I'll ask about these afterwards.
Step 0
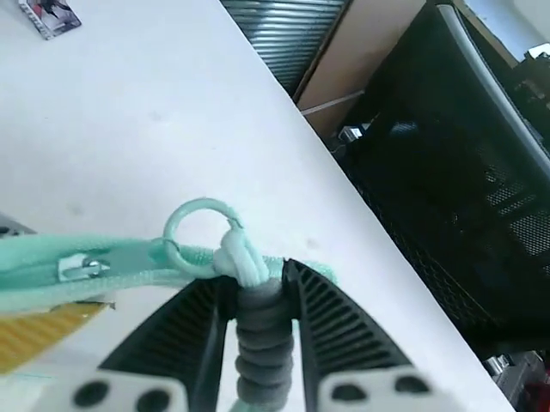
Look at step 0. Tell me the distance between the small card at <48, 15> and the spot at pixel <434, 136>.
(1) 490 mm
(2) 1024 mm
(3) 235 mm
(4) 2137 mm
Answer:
1
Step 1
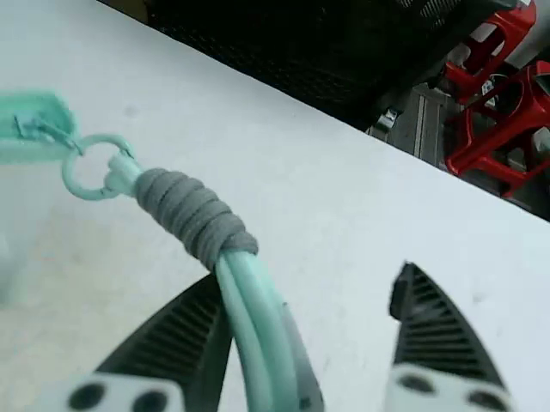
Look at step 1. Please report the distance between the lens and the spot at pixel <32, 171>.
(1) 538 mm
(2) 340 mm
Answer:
2
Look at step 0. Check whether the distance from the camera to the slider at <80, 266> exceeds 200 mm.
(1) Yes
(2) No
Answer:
2
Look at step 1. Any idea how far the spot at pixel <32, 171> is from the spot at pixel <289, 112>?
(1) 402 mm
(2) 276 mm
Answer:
2
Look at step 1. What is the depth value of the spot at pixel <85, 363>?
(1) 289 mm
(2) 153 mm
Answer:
1
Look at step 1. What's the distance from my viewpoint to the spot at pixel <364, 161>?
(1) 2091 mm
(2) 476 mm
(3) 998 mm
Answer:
2
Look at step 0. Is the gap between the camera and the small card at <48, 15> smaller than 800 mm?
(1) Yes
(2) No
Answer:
1
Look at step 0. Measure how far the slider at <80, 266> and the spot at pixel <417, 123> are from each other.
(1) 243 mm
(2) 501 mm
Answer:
2
